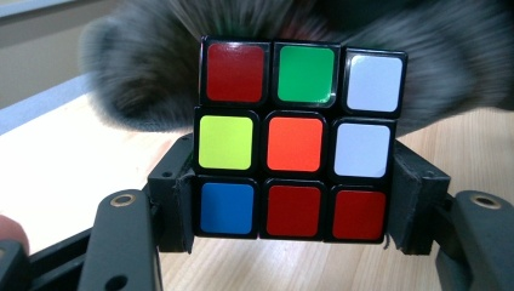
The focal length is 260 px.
The colour cube @ (297, 140) measures 6.0 cm across.
Relative to the camera, the colour cube @ (297, 140) sits at a depth of 8.1 cm.
